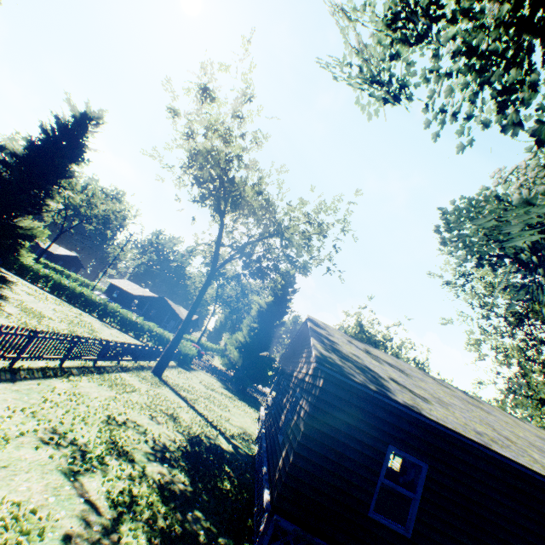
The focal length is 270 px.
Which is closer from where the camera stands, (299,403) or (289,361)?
(299,403)

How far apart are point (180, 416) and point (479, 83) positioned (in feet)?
53.0

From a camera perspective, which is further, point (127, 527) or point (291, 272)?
point (291, 272)

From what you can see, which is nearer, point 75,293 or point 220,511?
point 220,511

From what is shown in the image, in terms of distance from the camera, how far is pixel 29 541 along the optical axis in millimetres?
4164

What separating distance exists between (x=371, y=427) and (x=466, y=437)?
2.01 meters

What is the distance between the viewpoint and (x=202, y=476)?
28.4 feet

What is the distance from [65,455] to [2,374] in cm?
442

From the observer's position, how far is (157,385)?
52.9 ft

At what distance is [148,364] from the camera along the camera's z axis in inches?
811

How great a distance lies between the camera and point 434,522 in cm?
637

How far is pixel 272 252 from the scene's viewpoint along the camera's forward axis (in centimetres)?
1989

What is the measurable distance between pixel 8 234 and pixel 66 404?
27075 millimetres

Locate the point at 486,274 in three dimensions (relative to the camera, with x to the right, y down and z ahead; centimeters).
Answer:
(2212, 22, 2814)

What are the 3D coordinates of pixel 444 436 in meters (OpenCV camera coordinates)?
(4.39, 4.17, 6.94)

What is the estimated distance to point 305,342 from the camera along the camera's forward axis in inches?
553

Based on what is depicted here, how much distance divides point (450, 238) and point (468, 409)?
20.6ft

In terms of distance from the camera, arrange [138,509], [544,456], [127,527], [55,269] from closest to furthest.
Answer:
[127,527] → [138,509] → [544,456] → [55,269]

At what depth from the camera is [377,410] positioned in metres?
7.05

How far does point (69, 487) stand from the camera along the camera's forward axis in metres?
5.52

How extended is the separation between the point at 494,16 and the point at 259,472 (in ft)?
52.2

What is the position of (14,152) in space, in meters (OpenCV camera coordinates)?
(-25.14, -11.68, 26.59)

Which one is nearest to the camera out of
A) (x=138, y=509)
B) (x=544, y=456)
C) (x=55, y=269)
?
(x=138, y=509)
